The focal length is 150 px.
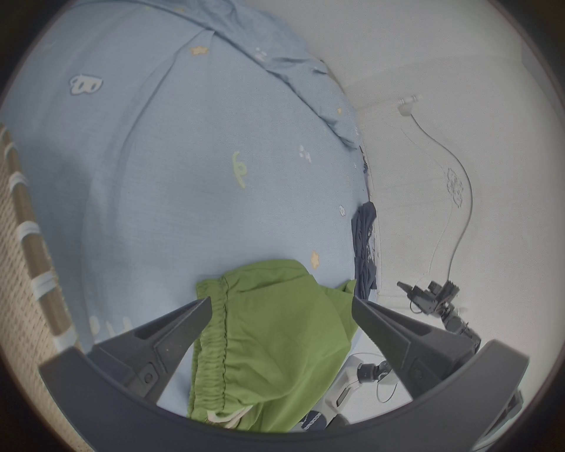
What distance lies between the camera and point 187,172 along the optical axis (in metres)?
0.143

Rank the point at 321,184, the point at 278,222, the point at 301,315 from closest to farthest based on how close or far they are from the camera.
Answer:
the point at 301,315 → the point at 278,222 → the point at 321,184

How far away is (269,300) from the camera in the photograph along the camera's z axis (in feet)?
0.585

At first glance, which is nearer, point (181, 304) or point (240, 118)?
point (181, 304)

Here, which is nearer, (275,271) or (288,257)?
(275,271)

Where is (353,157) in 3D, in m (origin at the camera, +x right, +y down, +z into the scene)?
(0.395, -0.380, 0.751)

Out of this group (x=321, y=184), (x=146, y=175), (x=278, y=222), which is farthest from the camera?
(x=321, y=184)

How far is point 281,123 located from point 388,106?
1150mm

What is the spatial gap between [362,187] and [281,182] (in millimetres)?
707

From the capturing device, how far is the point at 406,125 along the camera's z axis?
0.727 metres

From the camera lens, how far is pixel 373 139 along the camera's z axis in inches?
35.20

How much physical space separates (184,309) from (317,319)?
19.7 cm

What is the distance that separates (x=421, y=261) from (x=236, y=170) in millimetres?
1005

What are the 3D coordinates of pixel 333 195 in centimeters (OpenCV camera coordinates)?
(15.3, -9.2, 43.6)

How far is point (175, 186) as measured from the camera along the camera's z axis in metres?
0.134

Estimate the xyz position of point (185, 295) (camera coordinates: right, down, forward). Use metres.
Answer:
(-0.096, 0.068, 0.128)

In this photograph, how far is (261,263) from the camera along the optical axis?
19.3cm

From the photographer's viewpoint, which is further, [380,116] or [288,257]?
[380,116]

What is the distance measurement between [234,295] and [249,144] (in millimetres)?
210

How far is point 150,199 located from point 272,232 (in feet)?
0.533

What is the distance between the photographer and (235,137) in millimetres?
196

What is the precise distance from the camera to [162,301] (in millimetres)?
110

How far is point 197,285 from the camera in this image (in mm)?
137
